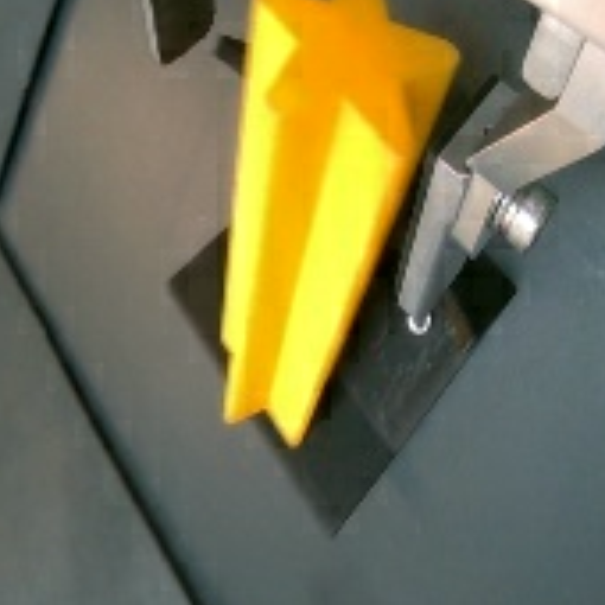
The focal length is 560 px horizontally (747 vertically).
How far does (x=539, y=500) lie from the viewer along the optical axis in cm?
23.9

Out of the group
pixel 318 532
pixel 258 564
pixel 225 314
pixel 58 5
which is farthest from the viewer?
pixel 58 5

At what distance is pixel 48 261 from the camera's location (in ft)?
1.236

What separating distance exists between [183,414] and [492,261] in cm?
18.8

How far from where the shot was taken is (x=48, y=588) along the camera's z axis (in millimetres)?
328

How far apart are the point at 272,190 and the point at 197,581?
9.99 inches

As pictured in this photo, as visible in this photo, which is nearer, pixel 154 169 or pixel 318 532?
pixel 318 532

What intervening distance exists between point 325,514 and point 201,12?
0.165m

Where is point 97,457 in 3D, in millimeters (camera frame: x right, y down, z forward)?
(-131, 74, 353)

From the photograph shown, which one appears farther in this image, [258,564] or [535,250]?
[258,564]

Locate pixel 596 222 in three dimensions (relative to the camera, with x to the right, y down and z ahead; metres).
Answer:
(0.111, -0.023, 0.216)

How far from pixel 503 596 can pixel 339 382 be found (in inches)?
3.82

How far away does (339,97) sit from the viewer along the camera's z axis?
0.421 feet

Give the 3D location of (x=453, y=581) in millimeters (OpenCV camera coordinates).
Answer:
(68, 94, 261)

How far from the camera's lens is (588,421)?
226mm

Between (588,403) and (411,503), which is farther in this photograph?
(411,503)

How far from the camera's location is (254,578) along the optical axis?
1.044ft

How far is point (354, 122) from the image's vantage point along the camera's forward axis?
129 mm

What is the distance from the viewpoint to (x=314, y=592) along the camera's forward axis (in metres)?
0.299

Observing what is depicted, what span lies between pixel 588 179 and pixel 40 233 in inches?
13.16

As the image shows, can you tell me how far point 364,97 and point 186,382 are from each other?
225 mm

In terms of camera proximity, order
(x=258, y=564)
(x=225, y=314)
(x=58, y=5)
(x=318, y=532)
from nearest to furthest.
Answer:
(x=225, y=314) < (x=318, y=532) < (x=258, y=564) < (x=58, y=5)

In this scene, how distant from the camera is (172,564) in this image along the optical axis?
343 mm
